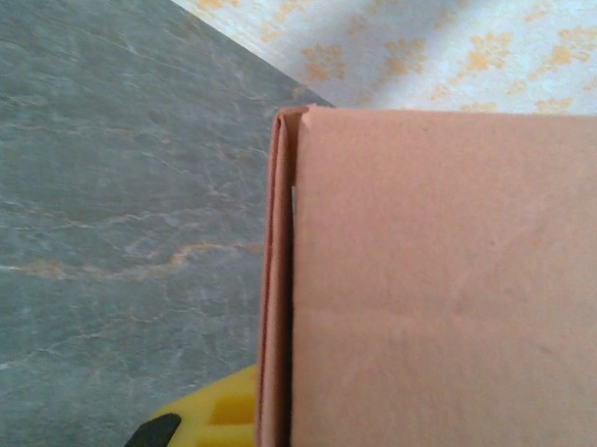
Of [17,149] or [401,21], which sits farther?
[401,21]

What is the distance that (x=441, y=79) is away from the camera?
466 millimetres

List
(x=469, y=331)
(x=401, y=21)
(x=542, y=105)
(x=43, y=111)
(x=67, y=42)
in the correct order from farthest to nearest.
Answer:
(x=542, y=105)
(x=401, y=21)
(x=67, y=42)
(x=43, y=111)
(x=469, y=331)

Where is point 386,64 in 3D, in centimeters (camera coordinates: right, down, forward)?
(10.2, -18.6, 44.8)

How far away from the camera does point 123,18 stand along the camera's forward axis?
0.332 m

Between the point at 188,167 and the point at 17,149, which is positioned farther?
the point at 188,167

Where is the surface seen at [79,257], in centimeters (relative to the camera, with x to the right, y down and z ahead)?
(-12.5, 1.9, 21.8)

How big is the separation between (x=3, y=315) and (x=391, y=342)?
21.3 cm

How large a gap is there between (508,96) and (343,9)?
9.57 inches

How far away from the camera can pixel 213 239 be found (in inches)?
11.05

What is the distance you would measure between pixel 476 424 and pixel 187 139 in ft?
1.008

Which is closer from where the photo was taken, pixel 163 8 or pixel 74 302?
pixel 74 302

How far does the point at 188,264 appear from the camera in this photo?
259 millimetres

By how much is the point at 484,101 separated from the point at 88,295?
0.491m

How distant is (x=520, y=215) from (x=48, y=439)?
0.705 feet

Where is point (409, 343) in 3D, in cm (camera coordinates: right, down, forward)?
(1.1, 1.2, 3.9)

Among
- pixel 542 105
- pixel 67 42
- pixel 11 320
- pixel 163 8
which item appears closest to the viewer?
pixel 11 320

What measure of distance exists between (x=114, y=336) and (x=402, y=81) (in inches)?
16.39

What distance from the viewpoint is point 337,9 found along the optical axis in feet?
1.304

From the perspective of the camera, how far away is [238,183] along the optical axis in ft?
1.060

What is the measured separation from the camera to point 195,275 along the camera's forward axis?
259 millimetres

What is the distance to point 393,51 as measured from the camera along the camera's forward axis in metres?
0.436

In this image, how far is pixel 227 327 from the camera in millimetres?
254
